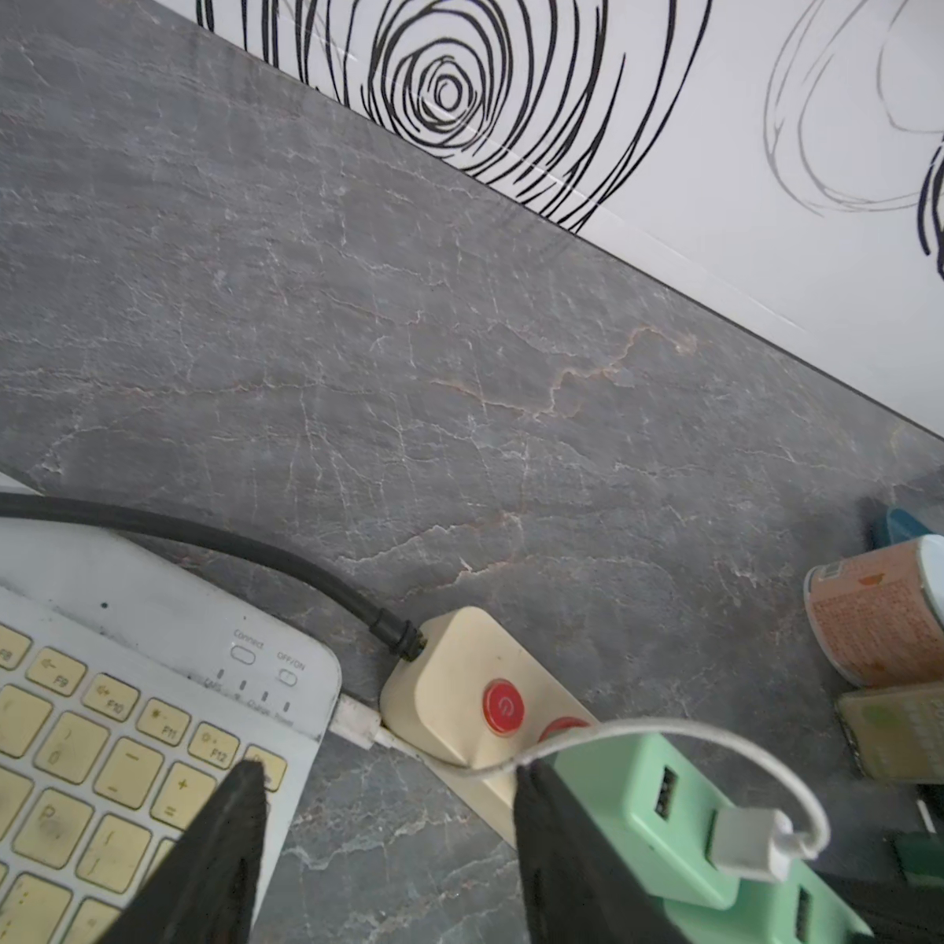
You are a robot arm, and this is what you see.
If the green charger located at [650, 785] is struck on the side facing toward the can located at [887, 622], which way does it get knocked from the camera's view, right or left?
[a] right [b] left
[b]
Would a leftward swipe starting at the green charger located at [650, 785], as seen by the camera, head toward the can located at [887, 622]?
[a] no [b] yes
[a]
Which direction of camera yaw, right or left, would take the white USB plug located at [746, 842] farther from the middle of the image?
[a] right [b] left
[b]
